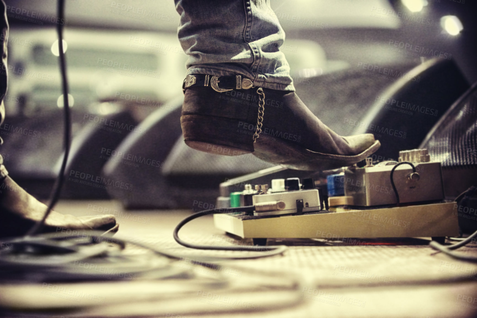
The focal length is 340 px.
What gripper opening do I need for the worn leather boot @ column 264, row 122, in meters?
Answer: About 0.103 meters.
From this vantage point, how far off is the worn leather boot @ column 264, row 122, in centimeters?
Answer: About 51.3 centimeters.
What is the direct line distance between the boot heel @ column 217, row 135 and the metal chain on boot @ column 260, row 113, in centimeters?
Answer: About 7.2 centimeters.
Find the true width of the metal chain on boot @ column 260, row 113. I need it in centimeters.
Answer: About 0.6 centimeters.
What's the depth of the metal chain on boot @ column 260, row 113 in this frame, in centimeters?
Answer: About 50.3 centimeters.
